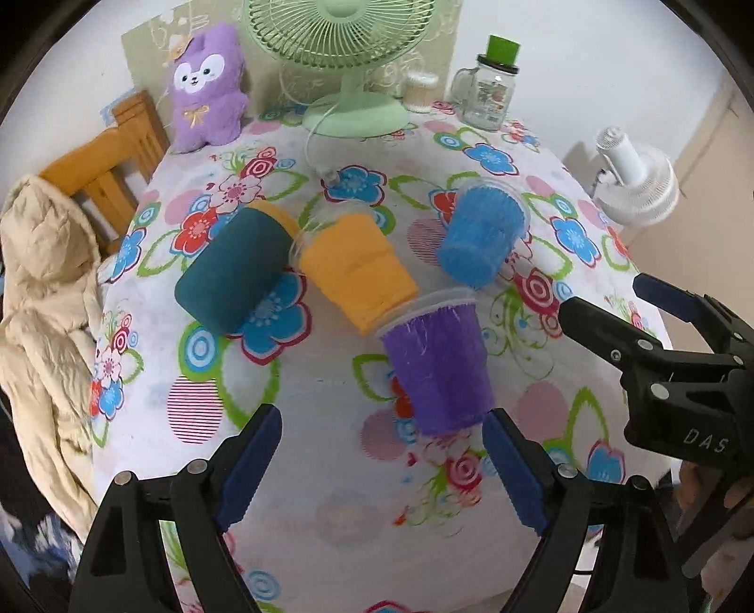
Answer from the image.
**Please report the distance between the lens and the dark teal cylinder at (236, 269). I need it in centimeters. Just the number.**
19.5

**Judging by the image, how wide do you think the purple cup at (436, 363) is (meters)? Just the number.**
0.056

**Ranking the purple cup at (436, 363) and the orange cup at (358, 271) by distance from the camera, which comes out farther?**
orange cup

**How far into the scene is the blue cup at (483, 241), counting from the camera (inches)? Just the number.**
8.3

